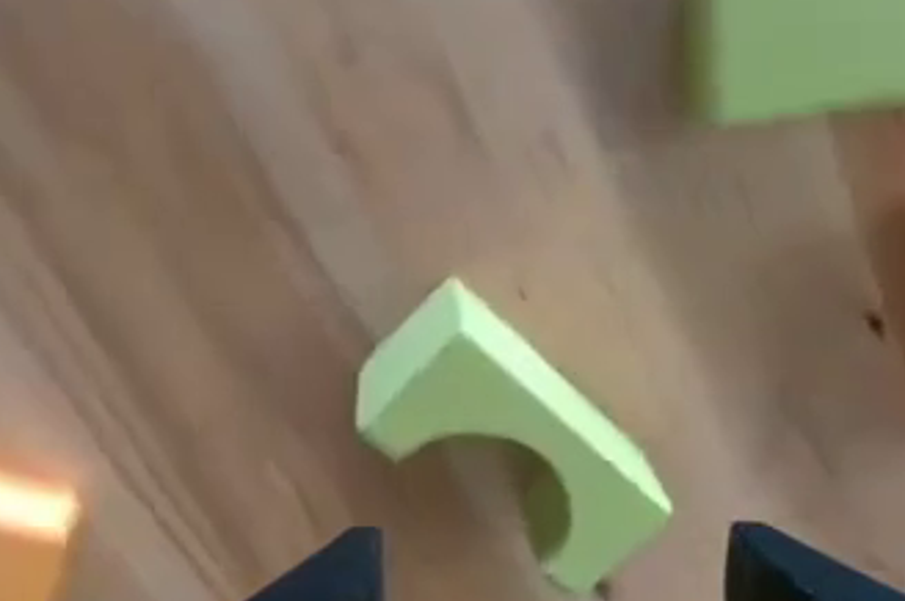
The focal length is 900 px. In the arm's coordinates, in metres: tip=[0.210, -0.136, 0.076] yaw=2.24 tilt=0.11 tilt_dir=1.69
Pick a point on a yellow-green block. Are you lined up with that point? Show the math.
Yellow-green block: pixel (453, 379)
Spot straight below the gripper: (506, 374)
Offset right in the image ≈ -0.010 m
Offset up in the image ≈ 0.000 m
Image right, in the arm's axes = (cos(yaw), sin(yaw)) = (cos(2.24), sin(2.24)) = (-0.620, 0.784)
Image up, in the arm's axes = (-sin(yaw), cos(yaw)) = (-0.784, -0.620)
Move = offset right × image right + offset up × image up = -0.010 × (-0.620, 0.784) + 0.000 × (-0.784, -0.620) = (0.006, -0.008) m
Goal = tip + move = (0.210, -0.136) + (0.006, -0.008) = (0.216, -0.144) m
Length of the move = √(0.006² + (-0.008)²) = 0.010 m
Lined up (within 0.02 m)? 0.010 < 0.02, so yes
